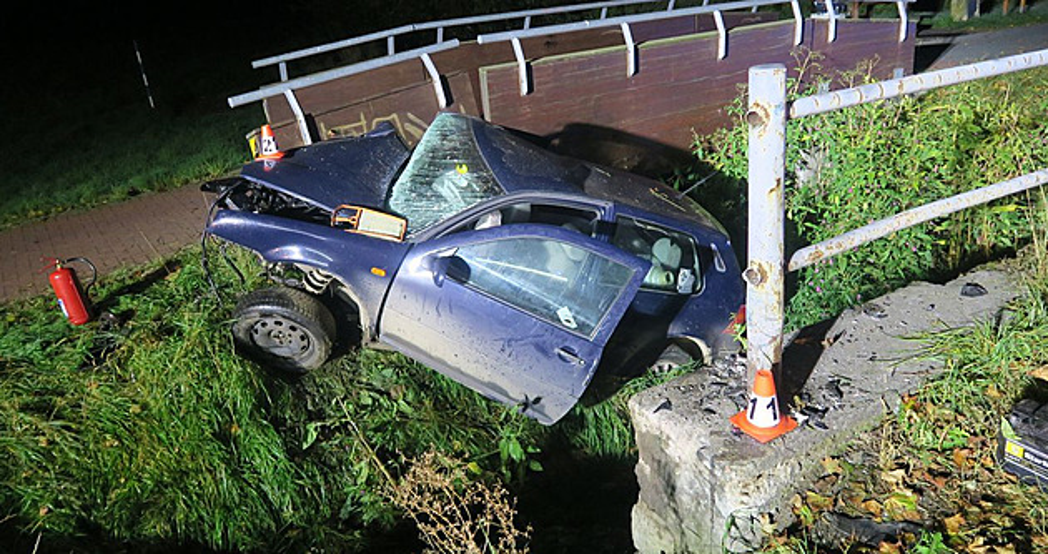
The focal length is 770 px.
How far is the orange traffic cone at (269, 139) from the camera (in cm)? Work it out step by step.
Opposite edges: (268, 123), (268, 159)
Physical size: about 25.2 cm
Size in pixels = 159 - 123 = 36 px
Depth = focal length * physical size / size in pixels = 770 * 25.2 / 36 = 539.0 cm
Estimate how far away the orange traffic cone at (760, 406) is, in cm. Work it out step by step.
Opposite edges: (756, 371), (787, 433)
Physical size: about 28.5 cm
Size in pixels = sqrt((787 - 756)^2 + (433 - 371)^2) = 69 px
Depth = focal length * physical size / size in pixels = 770 * 28.5 / 69 = 318.0 cm
